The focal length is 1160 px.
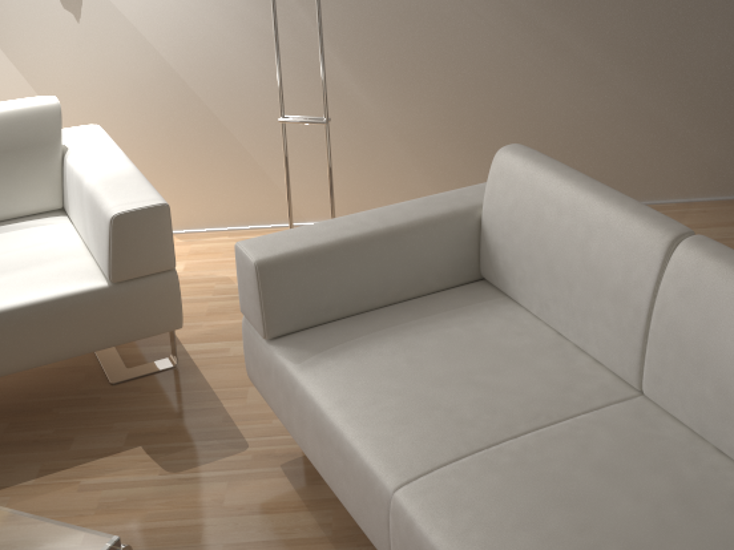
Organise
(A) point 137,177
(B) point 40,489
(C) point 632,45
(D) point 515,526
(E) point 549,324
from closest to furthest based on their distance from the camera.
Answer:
1. (D) point 515,526
2. (E) point 549,324
3. (B) point 40,489
4. (A) point 137,177
5. (C) point 632,45

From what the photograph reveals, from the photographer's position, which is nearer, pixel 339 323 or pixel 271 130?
pixel 339 323

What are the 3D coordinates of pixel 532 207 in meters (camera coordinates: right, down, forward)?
(0.41, -0.16, 2.89)

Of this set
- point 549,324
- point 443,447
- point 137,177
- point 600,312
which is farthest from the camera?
point 137,177

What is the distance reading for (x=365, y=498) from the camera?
98.2 inches

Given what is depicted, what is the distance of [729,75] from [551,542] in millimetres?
2673

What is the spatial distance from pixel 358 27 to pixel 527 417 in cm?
212

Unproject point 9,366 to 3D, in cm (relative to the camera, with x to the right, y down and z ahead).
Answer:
(-95, 23, 327)

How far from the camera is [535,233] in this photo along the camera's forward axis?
2875 millimetres

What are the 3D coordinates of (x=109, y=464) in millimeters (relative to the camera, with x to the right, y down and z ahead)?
(-664, 476, 3220)

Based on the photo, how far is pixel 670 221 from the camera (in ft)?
8.33

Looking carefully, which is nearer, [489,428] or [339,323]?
[489,428]

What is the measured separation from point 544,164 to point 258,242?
0.75m

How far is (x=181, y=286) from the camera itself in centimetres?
415

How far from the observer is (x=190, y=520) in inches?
117

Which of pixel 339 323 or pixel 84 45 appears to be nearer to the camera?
pixel 339 323

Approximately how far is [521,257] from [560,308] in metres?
0.19

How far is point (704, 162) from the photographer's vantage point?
447 centimetres

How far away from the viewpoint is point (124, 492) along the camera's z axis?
311cm

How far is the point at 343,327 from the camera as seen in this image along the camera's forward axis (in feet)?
9.69

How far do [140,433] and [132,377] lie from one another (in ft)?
0.99

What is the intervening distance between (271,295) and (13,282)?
2.75ft

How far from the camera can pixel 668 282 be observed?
2.46 metres
